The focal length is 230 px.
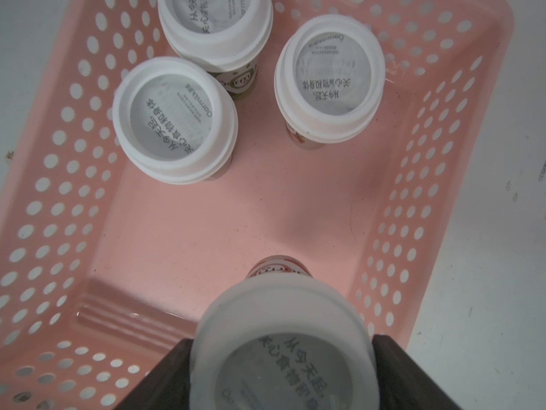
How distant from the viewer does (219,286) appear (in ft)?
0.700

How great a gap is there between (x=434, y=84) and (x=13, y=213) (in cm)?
32.8

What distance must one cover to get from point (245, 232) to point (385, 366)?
0.156 m

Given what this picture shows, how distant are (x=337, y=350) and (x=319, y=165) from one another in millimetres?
173

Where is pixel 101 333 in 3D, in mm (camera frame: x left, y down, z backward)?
(160, 112, -205)

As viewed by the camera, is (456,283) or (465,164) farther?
(456,283)

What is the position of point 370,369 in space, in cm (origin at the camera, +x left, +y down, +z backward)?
(-3.1, 4.9, -7.2)

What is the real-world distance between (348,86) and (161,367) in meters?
0.168

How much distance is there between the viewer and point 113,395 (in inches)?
6.56

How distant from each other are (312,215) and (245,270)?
81 mm

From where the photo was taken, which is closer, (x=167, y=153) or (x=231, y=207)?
(x=167, y=153)

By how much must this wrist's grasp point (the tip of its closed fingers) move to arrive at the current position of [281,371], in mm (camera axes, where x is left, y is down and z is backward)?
(0, -1, 15)

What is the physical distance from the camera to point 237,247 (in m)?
0.216

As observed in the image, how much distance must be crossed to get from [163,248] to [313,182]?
6.08 inches

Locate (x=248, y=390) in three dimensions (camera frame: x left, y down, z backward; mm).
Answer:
(9, 61, -78)

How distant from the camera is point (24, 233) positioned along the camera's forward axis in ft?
0.479

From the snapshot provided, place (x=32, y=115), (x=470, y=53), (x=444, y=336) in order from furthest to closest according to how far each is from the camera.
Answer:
(x=444, y=336) > (x=470, y=53) > (x=32, y=115)

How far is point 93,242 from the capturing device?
200 mm

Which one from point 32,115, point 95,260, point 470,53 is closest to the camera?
point 32,115

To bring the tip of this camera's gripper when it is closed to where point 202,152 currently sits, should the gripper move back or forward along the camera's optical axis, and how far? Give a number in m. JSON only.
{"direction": "forward", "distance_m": 0.046}

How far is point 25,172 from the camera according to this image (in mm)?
139

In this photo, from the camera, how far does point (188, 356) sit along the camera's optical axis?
8.1cm

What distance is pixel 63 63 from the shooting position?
14.4 cm

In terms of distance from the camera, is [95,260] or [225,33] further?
[95,260]

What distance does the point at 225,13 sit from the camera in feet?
0.481

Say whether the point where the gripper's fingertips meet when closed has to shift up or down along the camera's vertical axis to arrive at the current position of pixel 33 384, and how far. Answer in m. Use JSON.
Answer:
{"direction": "down", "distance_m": 0.062}

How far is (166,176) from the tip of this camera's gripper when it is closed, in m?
0.113
